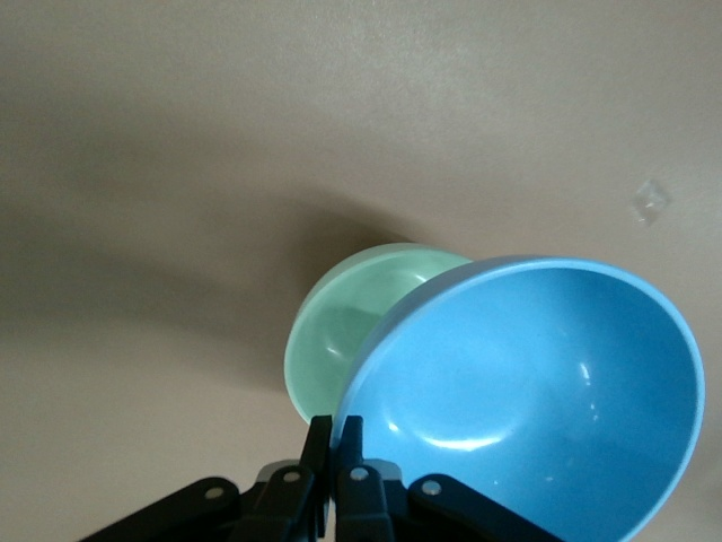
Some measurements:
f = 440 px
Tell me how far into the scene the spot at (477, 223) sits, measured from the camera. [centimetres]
28.0 cm
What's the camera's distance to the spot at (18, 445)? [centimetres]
27.9 cm
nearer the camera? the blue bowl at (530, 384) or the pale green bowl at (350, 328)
The blue bowl
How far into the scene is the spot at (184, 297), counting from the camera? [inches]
10.3 in
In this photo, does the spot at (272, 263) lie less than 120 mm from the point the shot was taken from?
No
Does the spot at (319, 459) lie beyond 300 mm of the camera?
No
